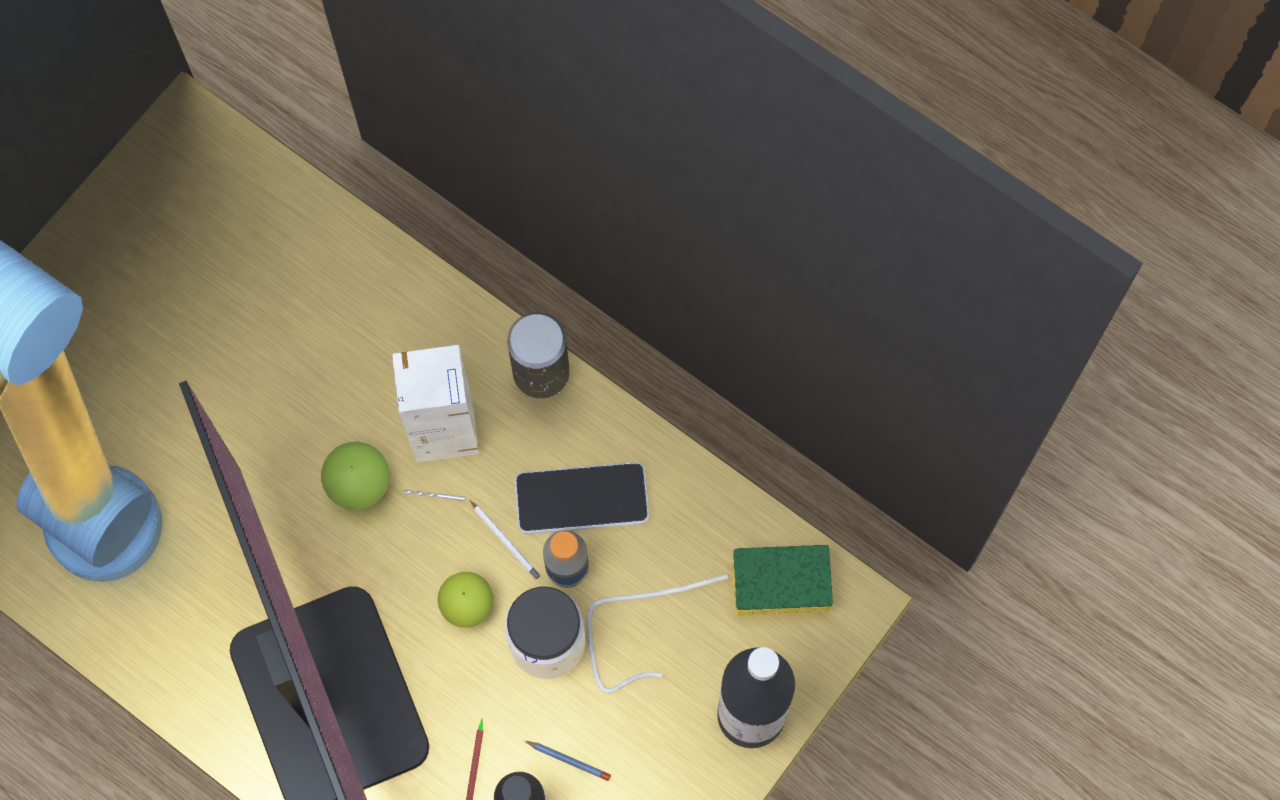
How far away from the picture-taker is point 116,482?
101.83 inches

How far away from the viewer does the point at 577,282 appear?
3.473 meters

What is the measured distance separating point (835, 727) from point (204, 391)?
106.9 centimetres

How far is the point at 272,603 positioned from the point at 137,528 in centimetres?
42.1

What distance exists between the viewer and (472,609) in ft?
8.635

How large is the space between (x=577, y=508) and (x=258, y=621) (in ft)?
1.249

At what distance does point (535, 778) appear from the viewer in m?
2.514

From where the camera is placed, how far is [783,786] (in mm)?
3305

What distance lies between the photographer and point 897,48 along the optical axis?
11.935 ft

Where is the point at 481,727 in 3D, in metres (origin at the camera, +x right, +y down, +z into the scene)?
(-0.175, 0.362, 2.640)

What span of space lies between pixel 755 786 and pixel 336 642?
1.617 ft

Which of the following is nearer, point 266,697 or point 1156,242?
point 266,697

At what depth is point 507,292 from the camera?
3523 mm

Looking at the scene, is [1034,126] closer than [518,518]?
No

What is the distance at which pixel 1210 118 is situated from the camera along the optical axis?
360.1cm

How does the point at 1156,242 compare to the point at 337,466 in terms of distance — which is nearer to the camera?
the point at 337,466

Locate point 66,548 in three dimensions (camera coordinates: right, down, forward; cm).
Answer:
(-64.3, 16.6, 267.3)
